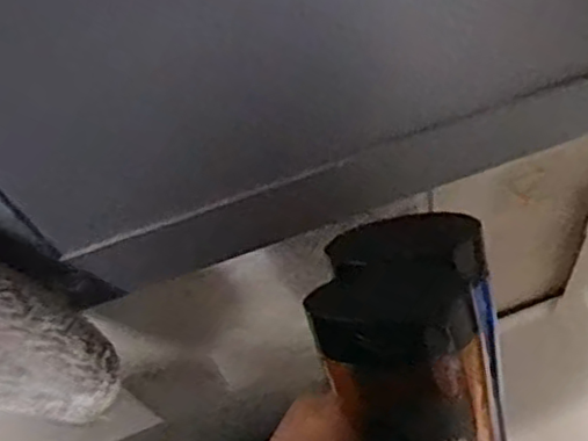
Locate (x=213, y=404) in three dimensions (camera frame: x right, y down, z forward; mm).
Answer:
(-74, 171, 740)

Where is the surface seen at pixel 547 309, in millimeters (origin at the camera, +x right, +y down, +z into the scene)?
(242, 84, 742)

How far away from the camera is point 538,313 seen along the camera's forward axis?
0.740m

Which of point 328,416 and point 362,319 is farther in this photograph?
point 328,416

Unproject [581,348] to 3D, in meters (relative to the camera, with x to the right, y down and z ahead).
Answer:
(0.261, 0.116, 0.702)

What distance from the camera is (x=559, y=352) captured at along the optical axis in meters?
0.718

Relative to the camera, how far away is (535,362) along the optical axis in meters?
0.732

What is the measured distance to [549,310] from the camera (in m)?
0.741

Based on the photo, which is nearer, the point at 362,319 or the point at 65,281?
the point at 362,319

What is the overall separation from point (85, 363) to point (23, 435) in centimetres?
33.0

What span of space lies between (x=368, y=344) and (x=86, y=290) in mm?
140

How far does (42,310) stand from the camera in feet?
1.095

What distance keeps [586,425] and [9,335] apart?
58.0 centimetres

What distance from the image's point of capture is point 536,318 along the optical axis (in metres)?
0.739

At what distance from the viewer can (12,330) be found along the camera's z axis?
12.85 inches

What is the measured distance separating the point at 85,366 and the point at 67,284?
38mm

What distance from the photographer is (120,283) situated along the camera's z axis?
384 mm

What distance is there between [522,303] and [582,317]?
0.075 meters

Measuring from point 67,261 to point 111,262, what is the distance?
2.0 cm

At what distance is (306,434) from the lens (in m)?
0.387
